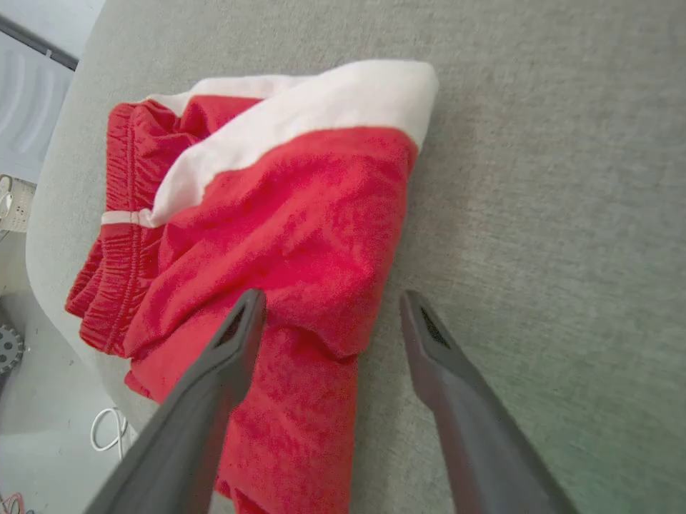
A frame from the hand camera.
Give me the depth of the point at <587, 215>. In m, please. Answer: 0.104 m
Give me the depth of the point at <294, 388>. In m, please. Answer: 0.115 m
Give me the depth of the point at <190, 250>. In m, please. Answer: 0.148 m
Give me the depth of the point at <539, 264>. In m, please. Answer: 0.108 m
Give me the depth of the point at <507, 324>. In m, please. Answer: 0.110 m
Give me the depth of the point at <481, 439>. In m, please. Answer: 0.064 m
